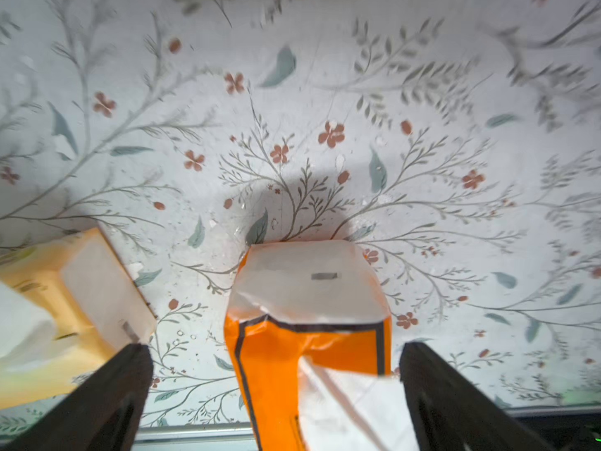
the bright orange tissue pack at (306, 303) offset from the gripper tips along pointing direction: 4.8 centimetres
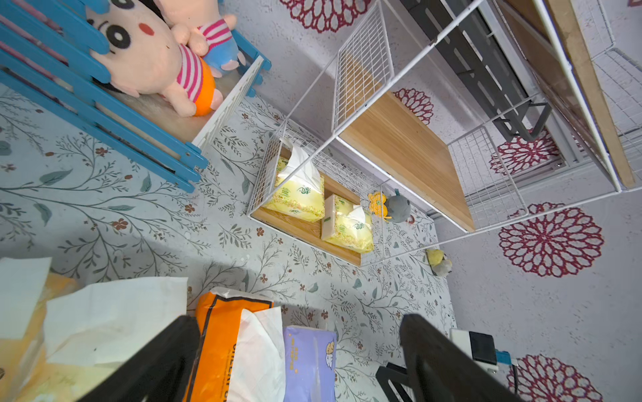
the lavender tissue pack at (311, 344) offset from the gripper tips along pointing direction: 14.1 centimetres
